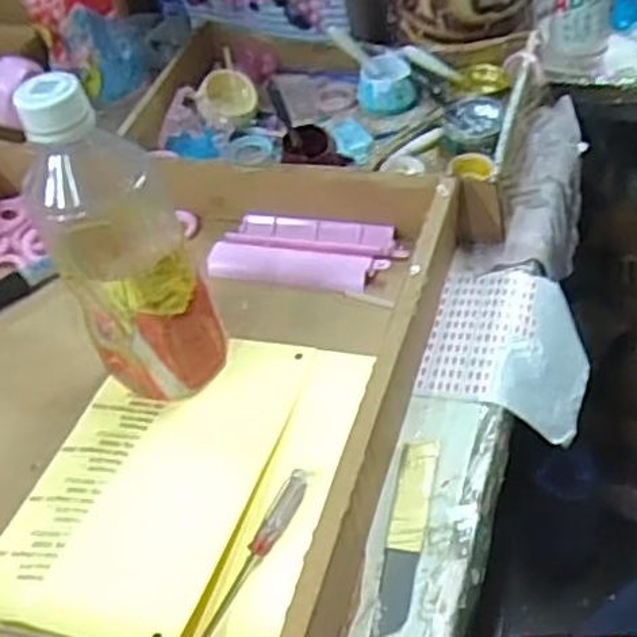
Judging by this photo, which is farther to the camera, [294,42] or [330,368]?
[294,42]

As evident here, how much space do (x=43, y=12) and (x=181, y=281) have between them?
271mm

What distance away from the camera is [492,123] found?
2.003 ft

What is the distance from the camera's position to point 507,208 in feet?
1.72

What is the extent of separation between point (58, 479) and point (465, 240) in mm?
301

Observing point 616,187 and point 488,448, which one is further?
point 616,187

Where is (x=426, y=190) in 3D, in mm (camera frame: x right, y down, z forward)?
(72, -84, 528)

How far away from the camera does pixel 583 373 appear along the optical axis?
499mm

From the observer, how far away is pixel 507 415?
45.1cm

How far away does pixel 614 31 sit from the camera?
2.310 feet

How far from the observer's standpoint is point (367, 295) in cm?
52.2

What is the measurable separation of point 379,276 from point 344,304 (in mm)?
33

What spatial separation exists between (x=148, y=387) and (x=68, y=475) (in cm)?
6.7

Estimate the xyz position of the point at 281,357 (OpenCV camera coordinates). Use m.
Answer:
(-0.022, 0.025, 0.494)

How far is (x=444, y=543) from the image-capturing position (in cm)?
39.8

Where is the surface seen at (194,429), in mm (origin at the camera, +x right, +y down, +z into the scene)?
(-71, 65, 462)

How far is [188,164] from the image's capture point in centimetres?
57.5

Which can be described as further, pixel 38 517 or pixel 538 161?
pixel 538 161

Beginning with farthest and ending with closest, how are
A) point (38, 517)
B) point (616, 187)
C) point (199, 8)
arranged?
point (616, 187), point (199, 8), point (38, 517)

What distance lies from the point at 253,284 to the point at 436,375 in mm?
142

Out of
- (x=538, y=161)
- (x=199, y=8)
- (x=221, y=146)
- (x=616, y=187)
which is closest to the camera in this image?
(x=538, y=161)

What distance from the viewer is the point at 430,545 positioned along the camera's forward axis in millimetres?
397

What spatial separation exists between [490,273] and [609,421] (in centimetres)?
53.6
